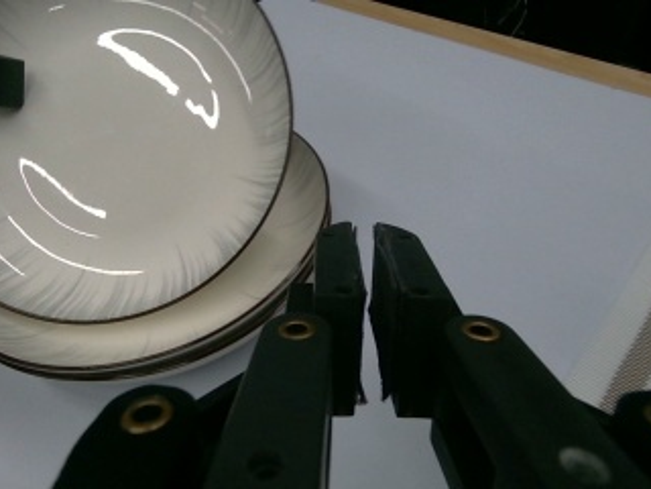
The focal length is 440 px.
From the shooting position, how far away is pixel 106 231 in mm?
211

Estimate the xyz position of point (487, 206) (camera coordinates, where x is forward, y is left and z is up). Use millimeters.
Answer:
(266, -97, 23)

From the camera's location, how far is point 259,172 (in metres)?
0.20

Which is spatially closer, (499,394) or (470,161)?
(499,394)

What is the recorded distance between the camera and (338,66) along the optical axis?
410mm

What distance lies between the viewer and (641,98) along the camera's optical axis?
1.140 feet

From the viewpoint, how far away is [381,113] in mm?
347

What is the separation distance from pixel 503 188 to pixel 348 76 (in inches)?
7.38

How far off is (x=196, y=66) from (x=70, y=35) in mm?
66

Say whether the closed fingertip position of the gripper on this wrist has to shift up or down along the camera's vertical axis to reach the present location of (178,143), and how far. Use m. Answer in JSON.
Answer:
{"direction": "up", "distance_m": 0.055}

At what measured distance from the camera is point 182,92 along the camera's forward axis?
0.22m

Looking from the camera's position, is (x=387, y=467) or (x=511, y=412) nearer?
(x=511, y=412)

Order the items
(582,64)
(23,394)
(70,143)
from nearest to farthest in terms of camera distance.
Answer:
(23,394)
(70,143)
(582,64)

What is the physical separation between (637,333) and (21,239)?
29.0 centimetres

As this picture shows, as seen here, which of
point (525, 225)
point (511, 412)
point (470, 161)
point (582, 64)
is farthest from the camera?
point (582, 64)

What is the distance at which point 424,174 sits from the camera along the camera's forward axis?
11.45 inches

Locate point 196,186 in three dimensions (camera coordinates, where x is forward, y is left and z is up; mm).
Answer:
(210, 61, 28)

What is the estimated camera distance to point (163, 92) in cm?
21.7

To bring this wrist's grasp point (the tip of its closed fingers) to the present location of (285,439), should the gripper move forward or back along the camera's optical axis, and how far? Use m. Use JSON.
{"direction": "back", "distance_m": 0.064}

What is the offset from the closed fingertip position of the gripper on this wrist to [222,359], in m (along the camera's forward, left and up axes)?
(0.087, 0.055, -0.045)

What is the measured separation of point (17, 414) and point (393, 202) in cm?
21.5

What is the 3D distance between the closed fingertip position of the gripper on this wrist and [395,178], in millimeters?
187

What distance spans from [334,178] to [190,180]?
107mm

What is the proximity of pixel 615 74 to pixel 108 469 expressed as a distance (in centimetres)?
51.3

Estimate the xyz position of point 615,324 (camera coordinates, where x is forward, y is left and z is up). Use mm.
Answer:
(204, -135, -37)

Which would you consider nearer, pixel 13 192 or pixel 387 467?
pixel 387 467

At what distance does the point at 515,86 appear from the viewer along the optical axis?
370 millimetres
